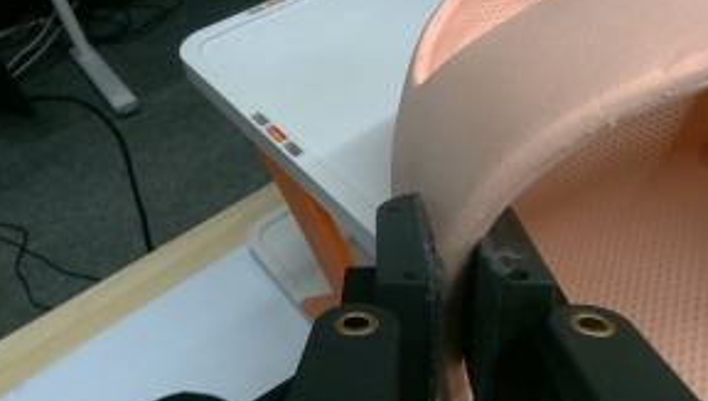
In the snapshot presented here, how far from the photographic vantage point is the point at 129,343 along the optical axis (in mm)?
367

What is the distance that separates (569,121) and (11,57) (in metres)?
2.128

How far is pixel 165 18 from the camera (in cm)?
197.3

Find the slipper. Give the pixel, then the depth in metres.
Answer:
(669, 153), 0.181 metres

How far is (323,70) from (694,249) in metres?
0.178

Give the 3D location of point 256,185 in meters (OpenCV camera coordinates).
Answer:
(-0.246, -0.038, 1.394)

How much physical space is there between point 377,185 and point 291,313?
0.626 feet

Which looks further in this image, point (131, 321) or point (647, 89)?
point (131, 321)

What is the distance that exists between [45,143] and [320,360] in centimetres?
172.2

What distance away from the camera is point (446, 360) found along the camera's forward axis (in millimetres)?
90

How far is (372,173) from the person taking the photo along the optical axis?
0.703ft

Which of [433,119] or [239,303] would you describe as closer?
[433,119]

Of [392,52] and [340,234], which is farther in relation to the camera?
[392,52]

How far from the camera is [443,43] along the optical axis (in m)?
0.160

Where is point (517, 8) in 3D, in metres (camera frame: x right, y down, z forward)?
(0.053, -0.062, 0.168)

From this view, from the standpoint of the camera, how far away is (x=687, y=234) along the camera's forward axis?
0.560ft

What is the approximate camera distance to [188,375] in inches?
13.72

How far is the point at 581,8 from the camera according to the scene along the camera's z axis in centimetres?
9.4
